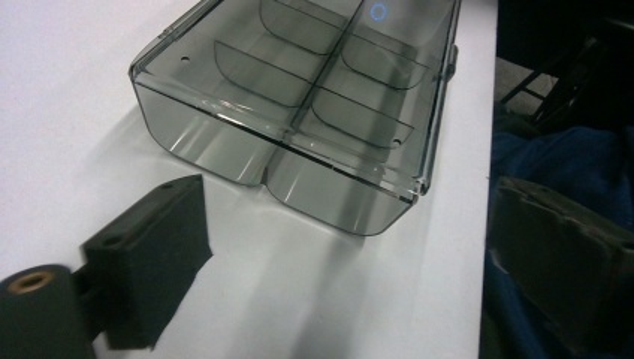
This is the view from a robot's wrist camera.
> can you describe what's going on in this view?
a see-through smoky plastic container with dividers sits on a white table near its right edge. dark gripper jaws show at the lower left and right of the frame. past the table edge it's dark, with some blue fabric visible.
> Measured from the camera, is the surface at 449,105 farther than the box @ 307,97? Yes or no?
Yes.
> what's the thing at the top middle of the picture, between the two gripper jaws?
a clear grey plastic organizer box
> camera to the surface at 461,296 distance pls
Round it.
16 centimetres.
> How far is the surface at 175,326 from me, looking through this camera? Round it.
12 centimetres.
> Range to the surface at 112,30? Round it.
20 centimetres.
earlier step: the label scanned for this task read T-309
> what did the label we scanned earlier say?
T-309
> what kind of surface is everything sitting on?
a white tabletop
